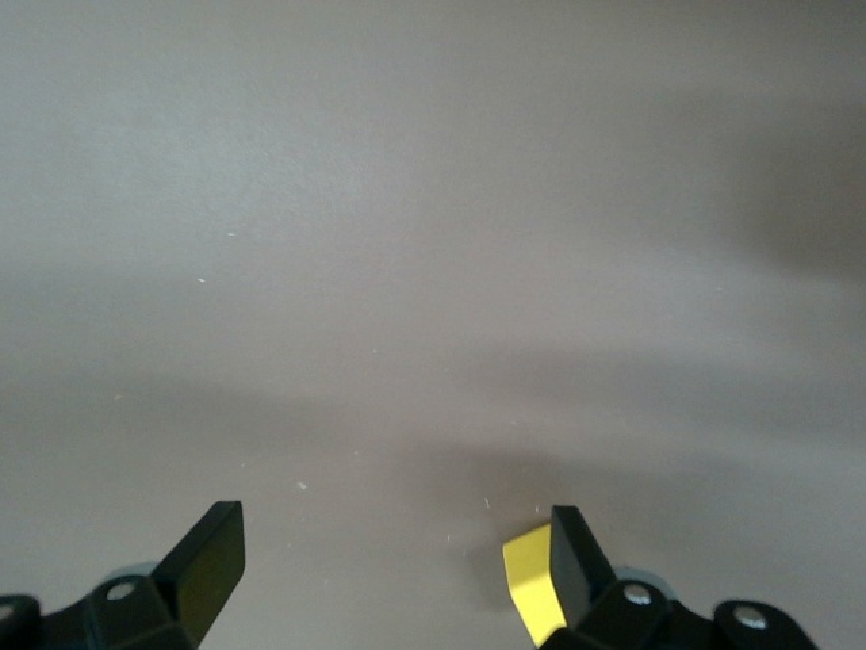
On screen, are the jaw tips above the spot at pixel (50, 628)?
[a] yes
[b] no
a
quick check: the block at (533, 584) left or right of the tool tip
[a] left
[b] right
b
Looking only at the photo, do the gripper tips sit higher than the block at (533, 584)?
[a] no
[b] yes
b
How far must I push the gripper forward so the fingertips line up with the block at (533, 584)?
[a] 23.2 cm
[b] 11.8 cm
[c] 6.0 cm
b
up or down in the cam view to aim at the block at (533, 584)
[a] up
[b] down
b
